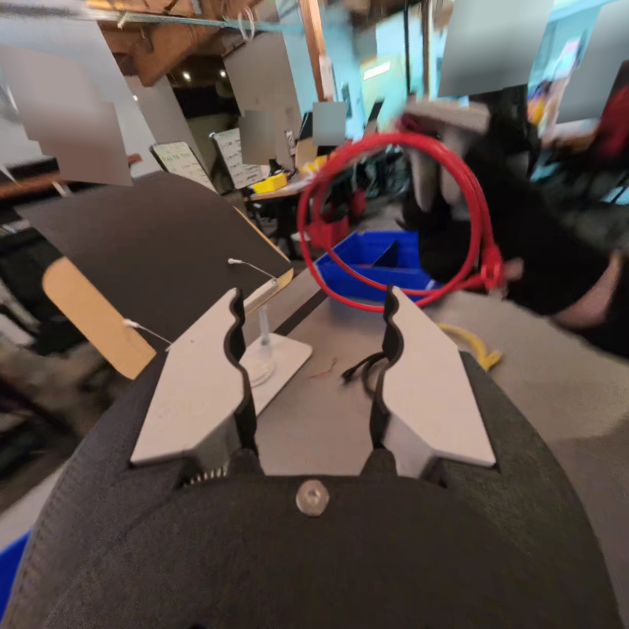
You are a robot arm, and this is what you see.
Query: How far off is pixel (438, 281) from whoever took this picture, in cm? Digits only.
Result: 26
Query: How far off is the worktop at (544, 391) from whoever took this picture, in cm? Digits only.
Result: 37
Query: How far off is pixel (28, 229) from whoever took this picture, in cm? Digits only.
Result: 157
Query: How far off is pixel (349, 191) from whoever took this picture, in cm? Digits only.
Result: 353
